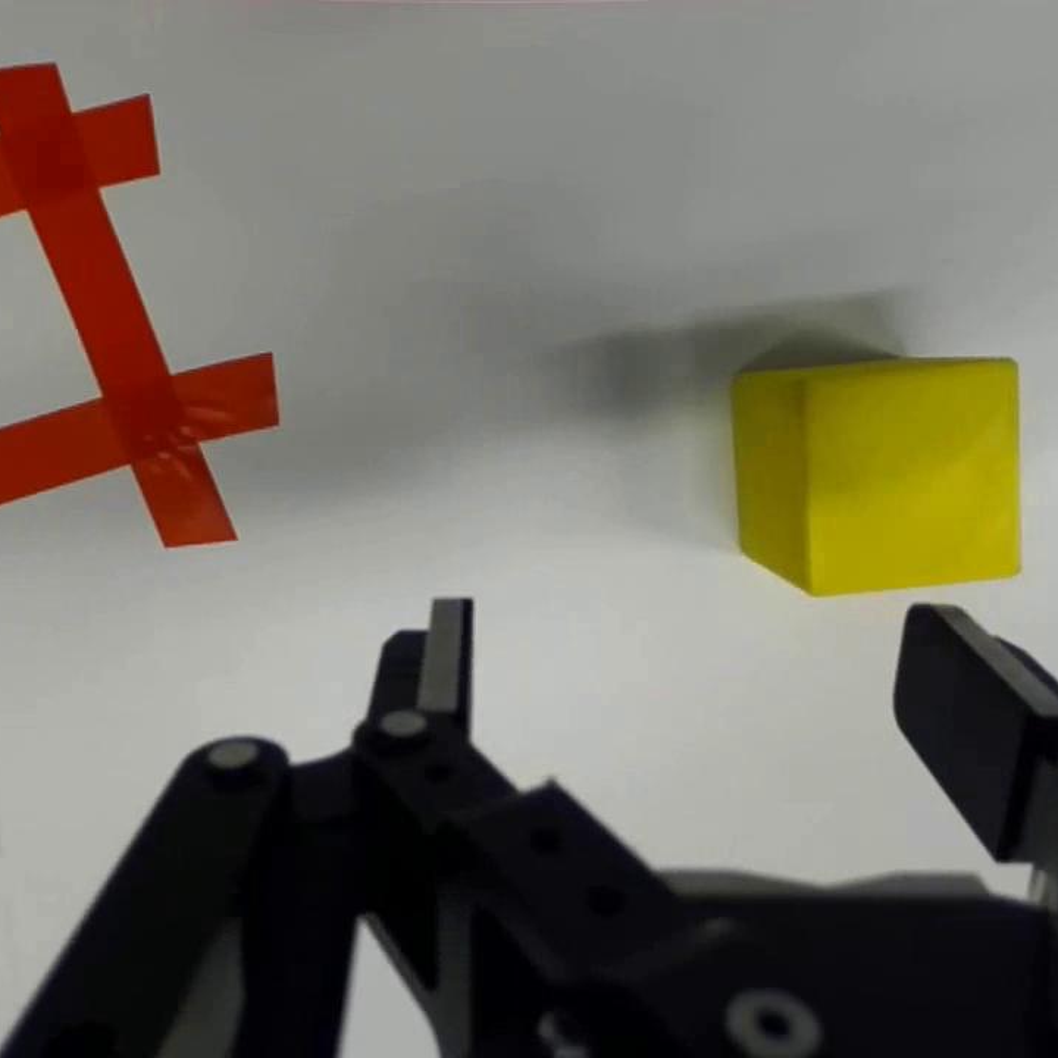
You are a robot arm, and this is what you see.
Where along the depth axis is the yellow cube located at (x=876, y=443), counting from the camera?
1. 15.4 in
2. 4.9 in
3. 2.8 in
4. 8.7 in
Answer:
4
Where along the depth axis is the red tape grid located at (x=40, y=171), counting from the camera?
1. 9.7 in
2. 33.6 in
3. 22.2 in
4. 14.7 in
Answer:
1
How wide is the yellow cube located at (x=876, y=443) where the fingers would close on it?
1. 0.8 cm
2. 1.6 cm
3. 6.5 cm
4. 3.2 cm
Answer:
3
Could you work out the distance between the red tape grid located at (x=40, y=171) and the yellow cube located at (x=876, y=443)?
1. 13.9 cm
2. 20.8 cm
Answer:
2
